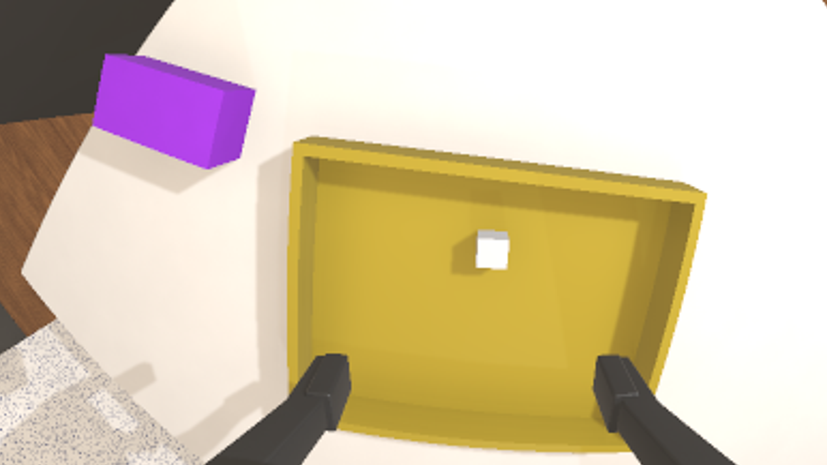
Prompt: Shift needed to aim at the block at (174,110), excluding any forward motion?
[A] left by 180 millimetres; up by 73 millimetres
[B] right by 180 millimetres; down by 73 millimetres
[C] left by 180 millimetres; down by 73 millimetres
[D] right by 180 millimetres; up by 73 millimetres
Response: A

Prompt: Is the closest approach of the TCP's axis to the block at (491,249) within 10 millimetres?
[A] Yes
[B] No
Response: B

Prompt: aligned with the tray at (472,324) within 40 millimetres?
[A] No
[B] Yes
Response: A

